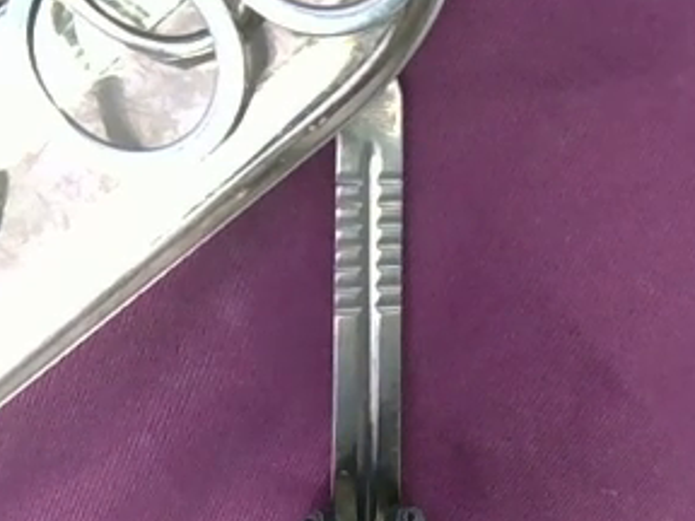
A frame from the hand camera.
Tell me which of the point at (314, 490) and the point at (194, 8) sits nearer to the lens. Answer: The point at (194, 8)
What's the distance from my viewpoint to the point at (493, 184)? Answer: 124mm
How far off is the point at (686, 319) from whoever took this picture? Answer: 130mm
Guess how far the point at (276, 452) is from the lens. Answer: 138mm
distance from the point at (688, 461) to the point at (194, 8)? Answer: 95mm
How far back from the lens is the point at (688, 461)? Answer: 138mm
